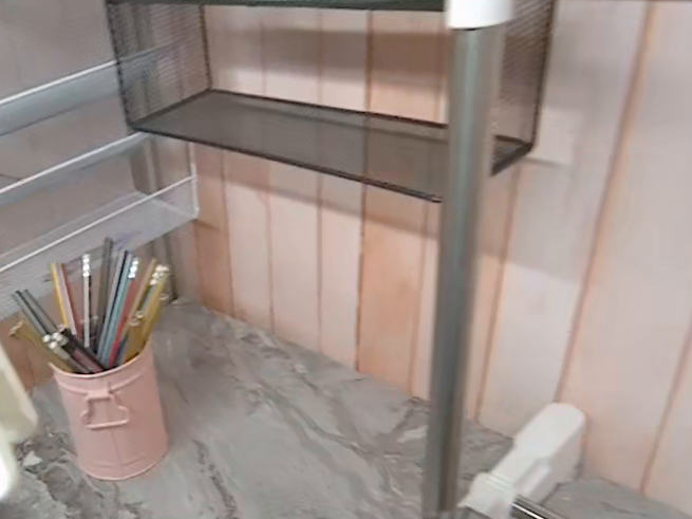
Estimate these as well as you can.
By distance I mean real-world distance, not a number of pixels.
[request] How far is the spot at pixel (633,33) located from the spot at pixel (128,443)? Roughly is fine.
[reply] 48 cm
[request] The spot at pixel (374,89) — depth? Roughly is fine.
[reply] 70 cm
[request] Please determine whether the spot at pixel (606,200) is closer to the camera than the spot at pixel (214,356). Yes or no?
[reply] Yes
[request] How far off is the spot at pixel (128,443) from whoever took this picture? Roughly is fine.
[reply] 61 cm
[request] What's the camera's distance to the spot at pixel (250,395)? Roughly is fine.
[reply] 73 cm
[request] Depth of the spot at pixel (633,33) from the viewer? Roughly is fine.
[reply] 55 cm
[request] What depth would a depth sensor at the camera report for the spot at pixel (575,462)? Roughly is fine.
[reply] 64 cm
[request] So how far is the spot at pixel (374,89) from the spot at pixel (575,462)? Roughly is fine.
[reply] 35 cm
